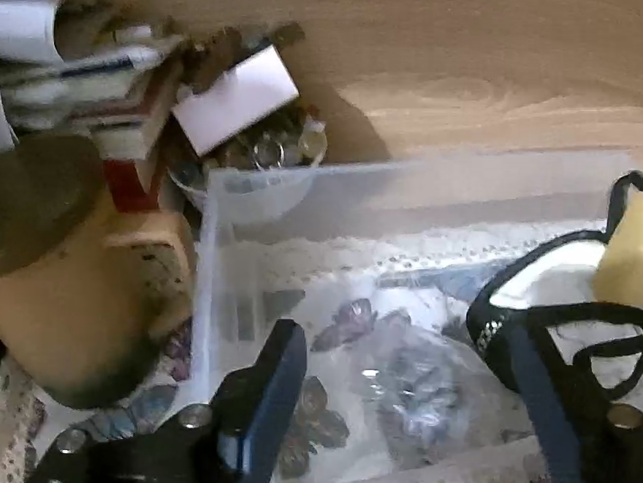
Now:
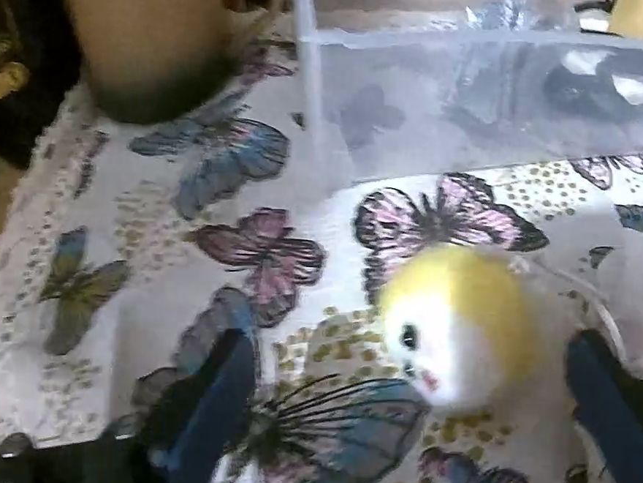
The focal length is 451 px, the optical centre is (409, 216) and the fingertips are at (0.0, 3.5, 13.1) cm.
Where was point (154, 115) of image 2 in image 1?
[85, 404]
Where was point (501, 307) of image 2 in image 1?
out of view
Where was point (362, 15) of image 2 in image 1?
[307, 246]
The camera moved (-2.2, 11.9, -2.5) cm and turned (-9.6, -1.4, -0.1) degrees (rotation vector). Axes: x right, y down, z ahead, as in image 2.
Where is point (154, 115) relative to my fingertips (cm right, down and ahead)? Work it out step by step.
In image 1: (85, 404)
Lens distortion: too large to triangulate
Depth ~ 21.1 cm
Right of the camera ~ -13.8 cm
Down from the camera ~ -5.4 cm
From the fingertips = (right, down, depth) - fingertips = (-13.8, -5.4, 21.1) - (0.0, 3.5, 13.1) = (-13.8, -8.9, 8.0) cm
Between the fingers? no
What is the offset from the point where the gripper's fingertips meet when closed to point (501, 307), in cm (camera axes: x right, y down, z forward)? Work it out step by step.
In image 1: out of view, so can't triangulate
Depth ~ 11.4 cm
Right of the camera = (x - centre x) * depth / focal length = (501 - 409) * 11.4 / 451 = 2.3 cm
Down from the camera = (y - centre y) * depth / focal length = (307 - 216) * 11.4 / 451 = 2.3 cm
From the fingertips = (right, down, depth) - fingertips = (2.3, 2.3, 11.4) - (0.0, 3.5, 13.1) = (2.3, -1.2, -1.7) cm
Between the fingers? maybe
